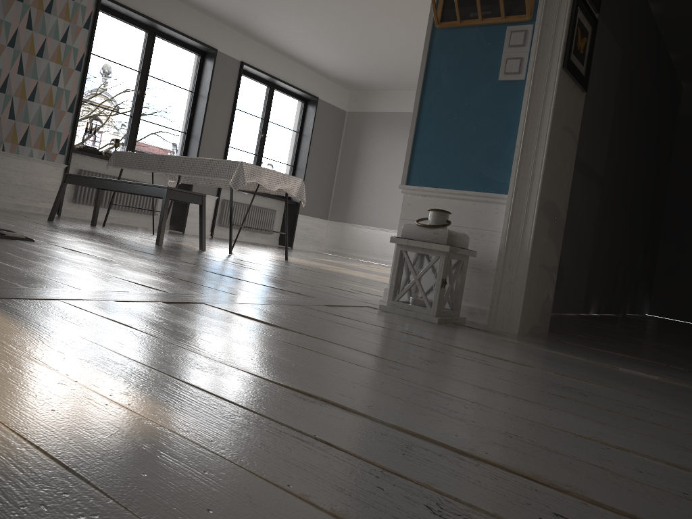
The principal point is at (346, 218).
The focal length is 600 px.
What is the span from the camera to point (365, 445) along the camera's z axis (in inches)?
31.8

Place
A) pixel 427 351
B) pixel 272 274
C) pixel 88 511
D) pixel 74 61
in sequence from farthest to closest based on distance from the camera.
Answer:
pixel 74 61, pixel 272 274, pixel 427 351, pixel 88 511

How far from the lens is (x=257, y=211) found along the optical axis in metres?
9.67

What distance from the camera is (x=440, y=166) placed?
2.90 m

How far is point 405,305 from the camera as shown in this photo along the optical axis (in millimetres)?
2543

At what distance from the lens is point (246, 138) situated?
50855 millimetres

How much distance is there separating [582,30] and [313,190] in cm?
788

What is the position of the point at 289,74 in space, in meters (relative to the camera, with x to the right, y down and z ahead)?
(-0.91, -2.32, 9.64)

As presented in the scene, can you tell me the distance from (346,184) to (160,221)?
6.40m

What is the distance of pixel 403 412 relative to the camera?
3.28 ft

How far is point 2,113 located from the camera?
20.6 feet

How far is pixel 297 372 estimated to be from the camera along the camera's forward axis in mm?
1159

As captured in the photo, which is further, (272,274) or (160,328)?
(272,274)

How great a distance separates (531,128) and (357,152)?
815cm

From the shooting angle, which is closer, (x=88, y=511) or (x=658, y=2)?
(x=88, y=511)

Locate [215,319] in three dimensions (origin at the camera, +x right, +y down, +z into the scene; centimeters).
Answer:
(-36, 28, 165)

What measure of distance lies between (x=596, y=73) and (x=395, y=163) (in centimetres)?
573

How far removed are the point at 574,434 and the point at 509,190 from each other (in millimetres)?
1684

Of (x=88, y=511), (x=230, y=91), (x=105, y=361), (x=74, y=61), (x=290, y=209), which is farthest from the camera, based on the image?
(x=290, y=209)

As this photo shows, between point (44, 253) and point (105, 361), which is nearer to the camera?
point (105, 361)

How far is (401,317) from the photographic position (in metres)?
2.43

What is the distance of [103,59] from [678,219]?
3950cm

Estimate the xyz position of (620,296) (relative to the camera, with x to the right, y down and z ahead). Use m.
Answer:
(2.84, 0.80, 6.19)
